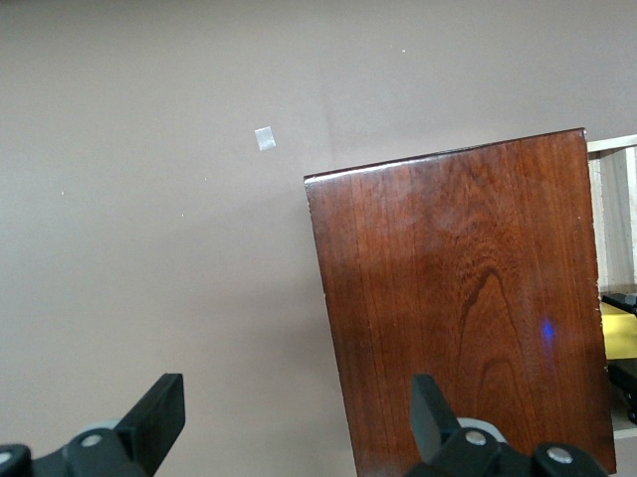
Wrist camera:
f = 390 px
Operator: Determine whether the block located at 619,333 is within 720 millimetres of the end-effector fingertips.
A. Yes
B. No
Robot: A. Yes
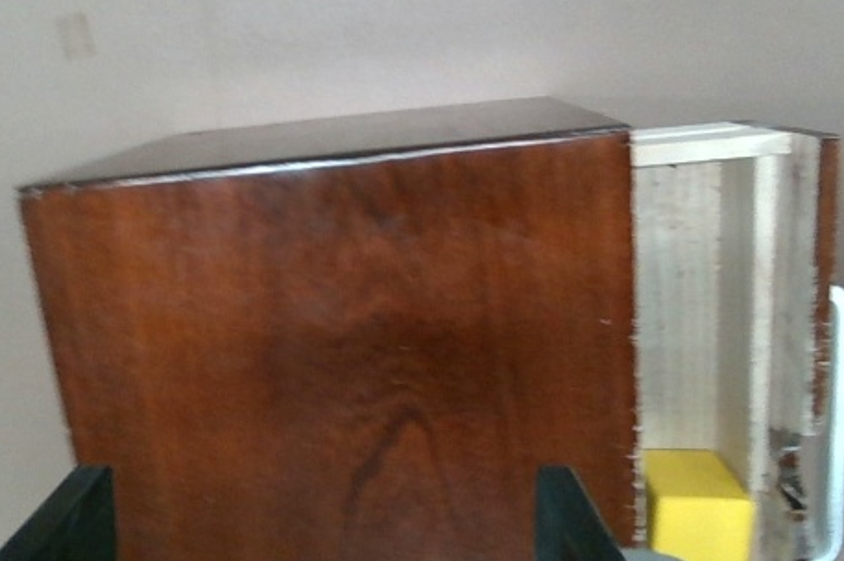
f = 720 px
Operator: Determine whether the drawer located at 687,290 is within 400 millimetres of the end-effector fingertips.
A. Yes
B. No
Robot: A. Yes
